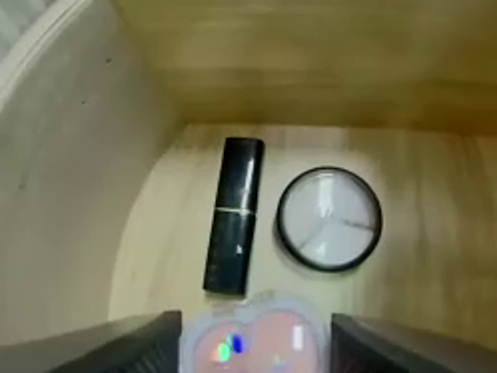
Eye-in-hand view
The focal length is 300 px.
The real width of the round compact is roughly 2.0 inches.
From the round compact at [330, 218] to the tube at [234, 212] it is 1.9 inches.
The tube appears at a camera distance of 5.8 inches.
